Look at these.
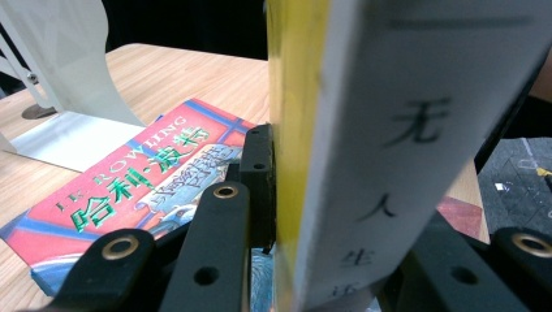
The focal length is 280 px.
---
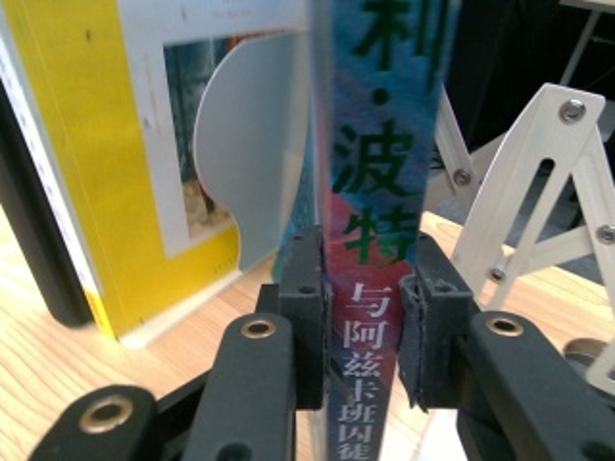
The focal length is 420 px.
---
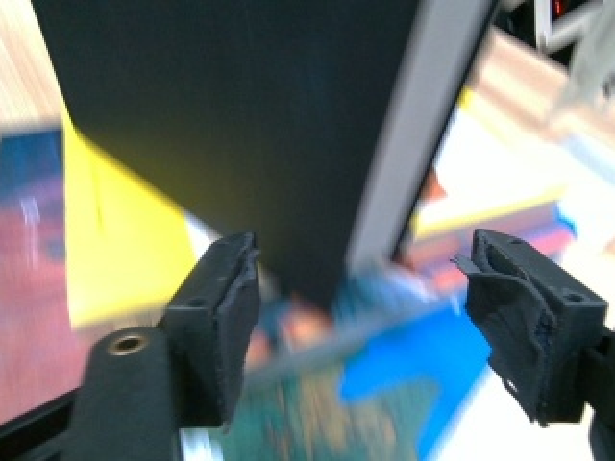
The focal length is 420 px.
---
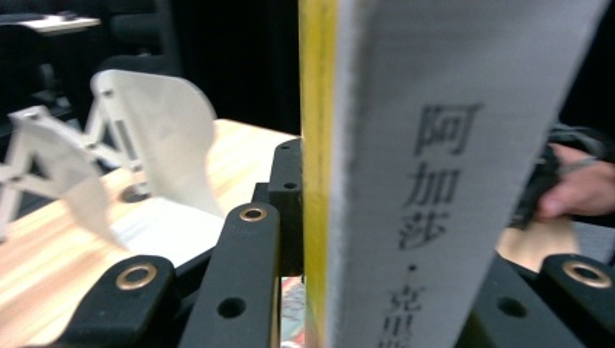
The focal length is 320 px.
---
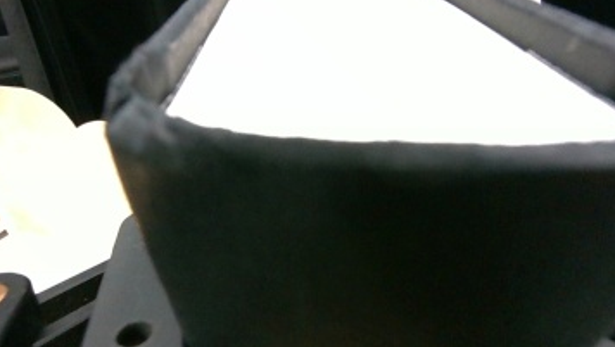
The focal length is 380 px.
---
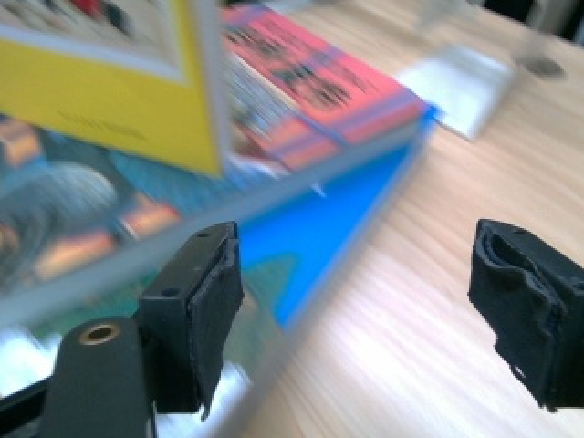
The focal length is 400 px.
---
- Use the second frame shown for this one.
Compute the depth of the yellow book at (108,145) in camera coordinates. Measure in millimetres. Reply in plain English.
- The yellow book at (108,145) is at a depth of 178 millimetres.
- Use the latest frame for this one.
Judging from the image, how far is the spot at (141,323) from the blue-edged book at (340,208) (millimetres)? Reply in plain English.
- The spot at (141,323) and the blue-edged book at (340,208) sit about 126 millimetres from each other.
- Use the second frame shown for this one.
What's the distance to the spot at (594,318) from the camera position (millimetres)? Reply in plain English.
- The depth of the spot at (594,318) is 279 millimetres.
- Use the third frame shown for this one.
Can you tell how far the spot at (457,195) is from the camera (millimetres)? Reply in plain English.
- From the lens, the spot at (457,195) is about 201 millimetres away.
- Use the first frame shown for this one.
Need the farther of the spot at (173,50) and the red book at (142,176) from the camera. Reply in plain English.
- Of the spot at (173,50) and the red book at (142,176), the one farther from the camera is the spot at (173,50).
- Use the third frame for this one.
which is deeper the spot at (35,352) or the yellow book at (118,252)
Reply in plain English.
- Of the pair the spot at (35,352) and the yellow book at (118,252), the one farther out is the yellow book at (118,252).
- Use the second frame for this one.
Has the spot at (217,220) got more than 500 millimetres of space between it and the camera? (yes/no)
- No.
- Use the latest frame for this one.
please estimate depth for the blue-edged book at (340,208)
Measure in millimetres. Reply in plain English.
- Relative to the camera, the blue-edged book at (340,208) sits at a depth of 184 millimetres.
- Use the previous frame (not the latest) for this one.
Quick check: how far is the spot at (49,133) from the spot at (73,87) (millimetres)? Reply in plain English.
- Straight-line distance, the spot at (49,133) to the spot at (73,87): 1239 millimetres.
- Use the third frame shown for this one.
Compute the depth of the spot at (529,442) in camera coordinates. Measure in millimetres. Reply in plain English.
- The estimated depth of the spot at (529,442) from the camera is 183 millimetres.
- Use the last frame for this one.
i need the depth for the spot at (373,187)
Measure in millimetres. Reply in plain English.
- By my estimate, the spot at (373,187) is 193 millimetres from the camera.
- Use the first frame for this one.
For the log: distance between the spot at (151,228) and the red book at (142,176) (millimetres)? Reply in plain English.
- The 3D distance between the spot at (151,228) and the red book at (142,176) comes to 45 millimetres.
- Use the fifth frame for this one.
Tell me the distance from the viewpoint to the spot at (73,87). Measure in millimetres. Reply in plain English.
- The distance from the camera to the spot at (73,87) comes out to 1320 millimetres.
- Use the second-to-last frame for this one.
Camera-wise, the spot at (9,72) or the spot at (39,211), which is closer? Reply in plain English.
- Of the spot at (39,211) and the spot at (9,72), the one nearer the lens is the spot at (39,211).
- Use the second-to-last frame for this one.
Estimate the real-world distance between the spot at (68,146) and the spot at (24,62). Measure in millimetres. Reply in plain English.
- Measured in 3D, the distance from the spot at (68,146) to the spot at (24,62) is 1289 millimetres.
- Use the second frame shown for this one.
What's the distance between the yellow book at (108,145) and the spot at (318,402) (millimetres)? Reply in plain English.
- Between the yellow book at (108,145) and the spot at (318,402), the distance is 148 millimetres.
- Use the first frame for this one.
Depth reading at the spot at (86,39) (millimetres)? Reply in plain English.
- The spot at (86,39) is at a depth of 279 millimetres.
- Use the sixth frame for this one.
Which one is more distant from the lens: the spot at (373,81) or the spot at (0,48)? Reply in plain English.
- As for the spot at (373,81) and the spot at (0,48), the farther away is the spot at (373,81).
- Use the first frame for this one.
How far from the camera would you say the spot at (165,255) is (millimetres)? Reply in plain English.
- Measured from the camera, the spot at (165,255) is 70 millimetres away.
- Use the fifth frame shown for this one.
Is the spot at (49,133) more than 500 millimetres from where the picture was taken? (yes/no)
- No.
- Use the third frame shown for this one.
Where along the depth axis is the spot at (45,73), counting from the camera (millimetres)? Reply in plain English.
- The camera is separated from the spot at (45,73) by 326 millimetres.
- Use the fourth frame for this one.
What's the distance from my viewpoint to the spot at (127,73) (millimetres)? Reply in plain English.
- The camera is separated from the spot at (127,73) by 324 millimetres.
